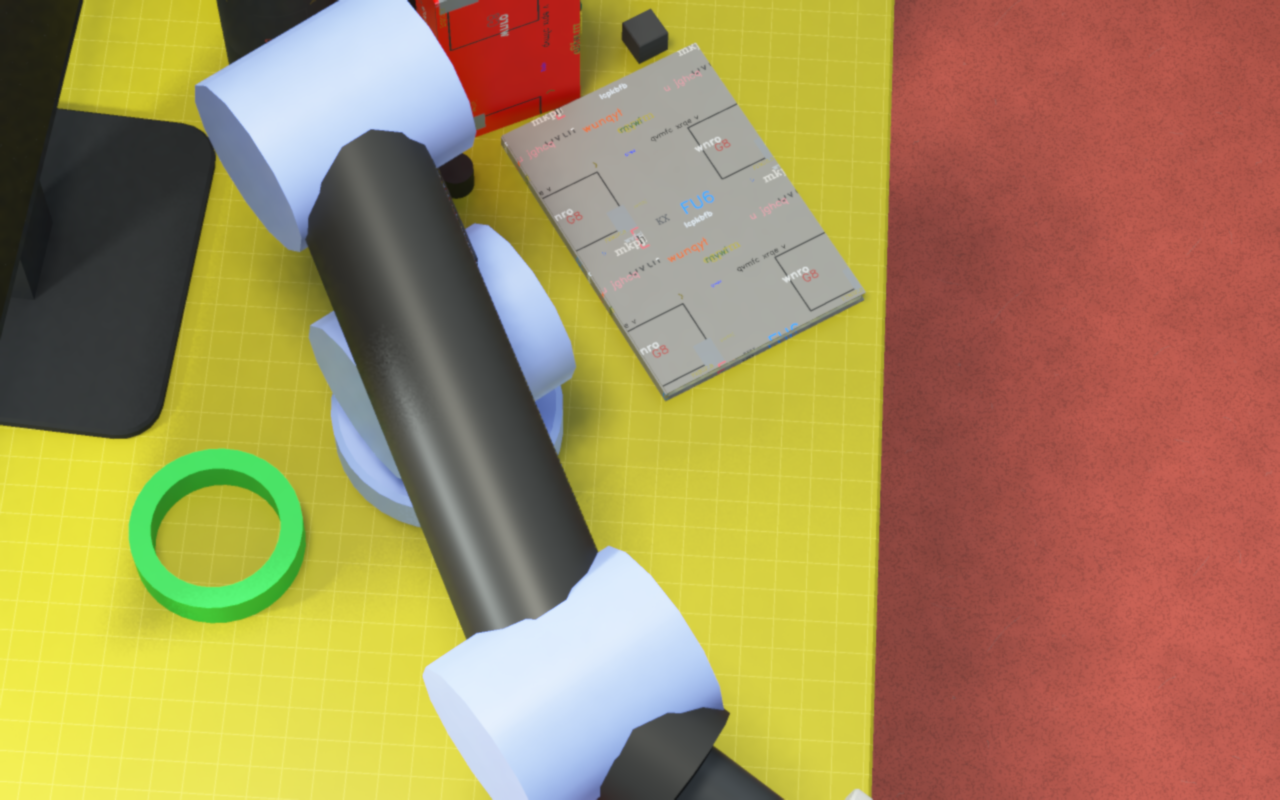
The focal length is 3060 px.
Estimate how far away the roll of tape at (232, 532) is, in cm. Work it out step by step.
Physical size ≈ 10.1 cm
Endpoints: (131, 553), (302, 518)
Size in pixels = sqrt((302 - 131)^2 + (553 - 518)^2) = 175 px
Distance = focal length * physical size / size in pixels = 3060 * 10.1 / 175 = 176.6 cm
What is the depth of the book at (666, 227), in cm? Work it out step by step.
Physical size ≈ 14.5 cm
Endpoints: (587, 279), (774, 159)
Size in pixels = sqrt((774 - 587)^2 + (279 - 159)^2) = 222 px
Distance = focal length * physical size / size in pixels = 3060 * 14.5 / 222 = 199.9 cm
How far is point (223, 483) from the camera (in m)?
1.83
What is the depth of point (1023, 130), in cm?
289.3
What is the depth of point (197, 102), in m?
1.67
